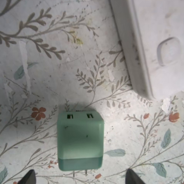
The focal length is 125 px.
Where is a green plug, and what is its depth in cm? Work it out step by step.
Location: (80, 136)
Endpoints: (57, 141), (103, 140)
Apparent size = sqrt((103 - 57)^2 + (141 - 140)^2) = 46 px
True size ≈ 3.9 cm
Depth = focal length * true size / apparent size = 125 * 3.9 / 46 = 10.6 cm
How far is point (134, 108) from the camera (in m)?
0.129
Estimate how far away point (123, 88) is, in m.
0.121
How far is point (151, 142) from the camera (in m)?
0.143
